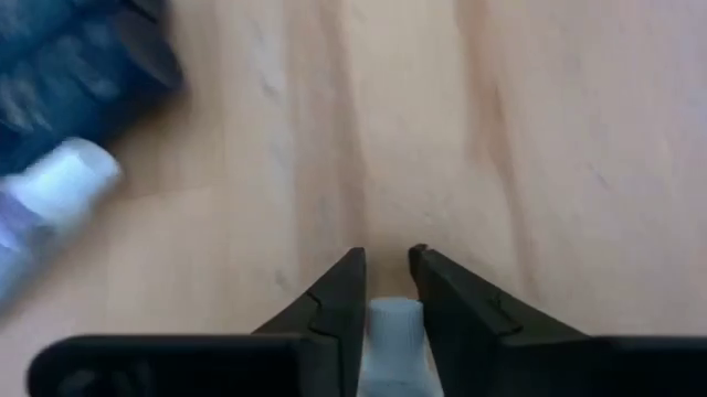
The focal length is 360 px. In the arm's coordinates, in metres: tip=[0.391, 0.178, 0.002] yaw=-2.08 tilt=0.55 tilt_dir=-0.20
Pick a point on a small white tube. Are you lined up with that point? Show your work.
Small white tube: pixel (396, 341)
Where the gripper would land: (389, 261)
Offset right in the image ≈ 0.003 m
Offset up in the image ≈ -0.021 m
Image right, in the arm's axes = (cos(yaw), sin(yaw)) = (cos(-2.08), sin(-2.08)) = (-0.487, -0.873)
Image up, in the arm's axes = (-sin(yaw), cos(yaw)) = (0.873, -0.487)
Move = offset right × image right + offset up × image up = 0.003 × (-0.487, -0.873) + (-0.021) × (0.873, -0.487) = (-0.020, 0.008) m
Target = tip + move = (0.391, 0.178) + (-0.020, 0.008) = (0.371, 0.186) m
Length of the move = √((-0.020)² + 0.008²) = 0.022 m
Lined up (within 0.02 m)? 0.022 ≥ 0.02, so no
